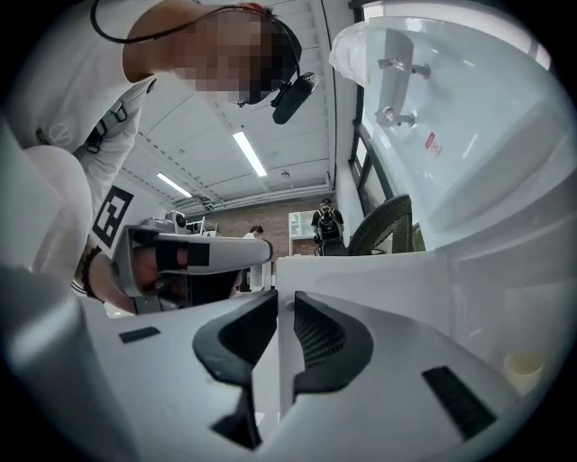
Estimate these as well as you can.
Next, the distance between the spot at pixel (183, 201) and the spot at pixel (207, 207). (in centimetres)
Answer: A straight line from the spot at pixel (183, 201) to the spot at pixel (207, 207) would be 102.8 cm long.
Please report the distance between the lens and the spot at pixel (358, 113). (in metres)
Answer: Measured from the camera, the spot at pixel (358, 113) is 1.602 m away.
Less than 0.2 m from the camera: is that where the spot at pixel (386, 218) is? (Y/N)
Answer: N
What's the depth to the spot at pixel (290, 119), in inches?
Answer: From where the picture was taken, the spot at pixel (290, 119) is about 81.8 in away.
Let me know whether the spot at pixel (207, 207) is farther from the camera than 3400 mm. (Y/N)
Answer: Y
